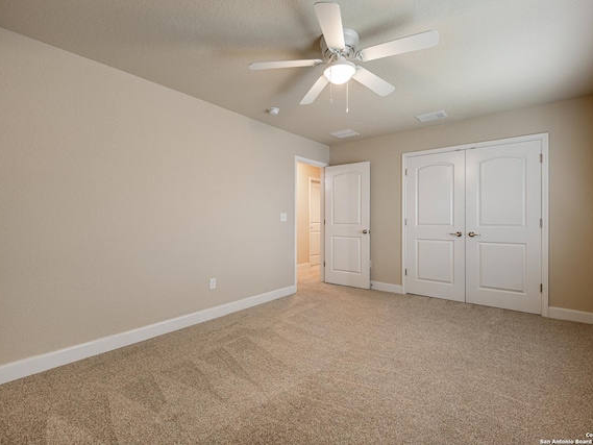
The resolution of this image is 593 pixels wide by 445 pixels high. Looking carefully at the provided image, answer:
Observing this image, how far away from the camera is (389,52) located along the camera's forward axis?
1.88 m

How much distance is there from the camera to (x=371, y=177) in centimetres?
490

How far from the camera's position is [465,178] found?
4.04m

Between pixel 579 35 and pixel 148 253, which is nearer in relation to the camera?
pixel 579 35

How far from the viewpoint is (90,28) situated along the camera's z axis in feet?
6.89

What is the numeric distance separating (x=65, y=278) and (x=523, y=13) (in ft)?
12.7

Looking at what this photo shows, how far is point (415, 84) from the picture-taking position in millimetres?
2924

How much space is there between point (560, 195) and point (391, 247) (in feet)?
7.01

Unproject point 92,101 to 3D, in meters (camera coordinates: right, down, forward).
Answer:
(-1.76, -1.04, 2.53)

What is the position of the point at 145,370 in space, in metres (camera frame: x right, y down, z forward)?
(-1.17, 1.15, 2.27)

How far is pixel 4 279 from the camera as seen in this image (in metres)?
2.12

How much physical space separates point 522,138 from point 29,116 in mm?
5019

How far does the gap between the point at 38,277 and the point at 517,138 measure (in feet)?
16.9

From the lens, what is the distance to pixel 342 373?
2227 millimetres

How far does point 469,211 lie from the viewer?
401cm

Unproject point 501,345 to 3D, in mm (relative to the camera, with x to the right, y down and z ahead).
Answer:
(1903, 1139, 2720)

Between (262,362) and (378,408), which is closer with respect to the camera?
(378,408)

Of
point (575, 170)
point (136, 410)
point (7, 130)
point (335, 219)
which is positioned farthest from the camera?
point (335, 219)

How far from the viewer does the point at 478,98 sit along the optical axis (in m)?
3.28

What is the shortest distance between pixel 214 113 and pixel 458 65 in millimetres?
2566

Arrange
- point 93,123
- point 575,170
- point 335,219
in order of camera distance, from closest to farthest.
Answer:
1. point 93,123
2. point 575,170
3. point 335,219

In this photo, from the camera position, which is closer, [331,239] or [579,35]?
[579,35]

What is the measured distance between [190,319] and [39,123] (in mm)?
2234
